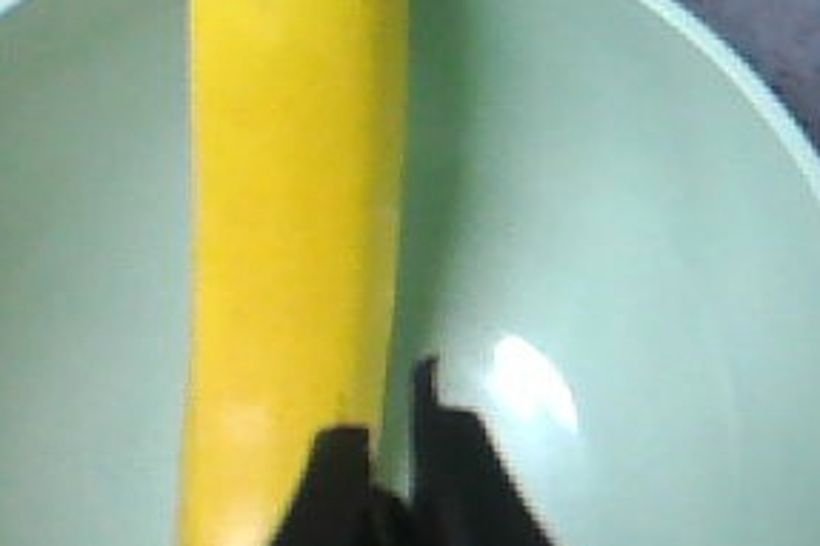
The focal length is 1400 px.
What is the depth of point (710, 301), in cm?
26.7
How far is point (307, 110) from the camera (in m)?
0.231
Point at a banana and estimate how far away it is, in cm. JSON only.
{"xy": [301, 18], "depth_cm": 22.6}
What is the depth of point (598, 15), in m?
0.248
